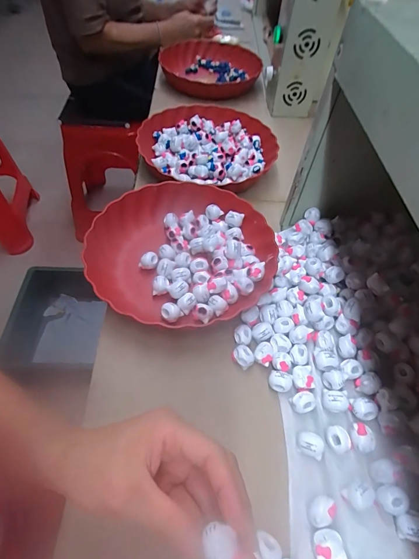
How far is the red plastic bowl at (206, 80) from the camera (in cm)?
81.3
